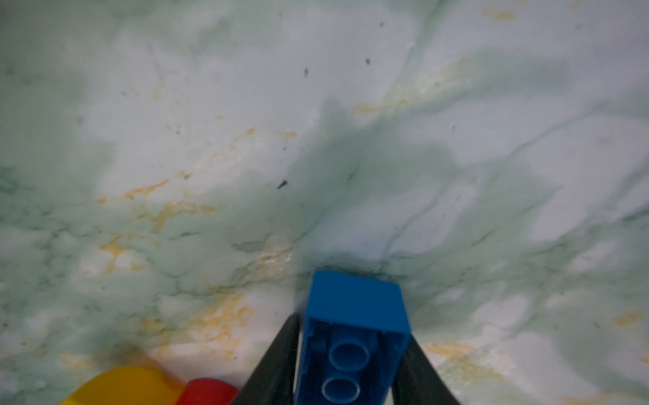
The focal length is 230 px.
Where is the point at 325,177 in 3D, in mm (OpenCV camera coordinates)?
(-5, -6, 76)

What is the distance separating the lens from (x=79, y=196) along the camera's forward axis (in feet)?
0.265

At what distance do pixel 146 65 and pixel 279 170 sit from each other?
4.7 cm

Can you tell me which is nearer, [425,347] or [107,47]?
[107,47]

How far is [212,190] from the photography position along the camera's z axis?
0.258ft

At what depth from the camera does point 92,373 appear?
4.44 inches

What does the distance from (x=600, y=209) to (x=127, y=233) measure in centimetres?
16.9

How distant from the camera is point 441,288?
3.53 inches

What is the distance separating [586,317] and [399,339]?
0.086 m

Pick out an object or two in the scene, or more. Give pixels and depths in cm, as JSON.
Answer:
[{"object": "blue brick", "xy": [354, 301], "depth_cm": 7.4}]

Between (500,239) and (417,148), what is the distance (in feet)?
0.147

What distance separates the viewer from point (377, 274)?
0.290 ft

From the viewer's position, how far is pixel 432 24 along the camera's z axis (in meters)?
0.061

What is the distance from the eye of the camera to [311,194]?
0.256 ft

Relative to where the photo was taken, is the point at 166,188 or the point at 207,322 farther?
the point at 207,322

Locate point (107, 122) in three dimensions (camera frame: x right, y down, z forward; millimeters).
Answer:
(-74, -22, 72)

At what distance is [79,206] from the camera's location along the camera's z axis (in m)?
0.082
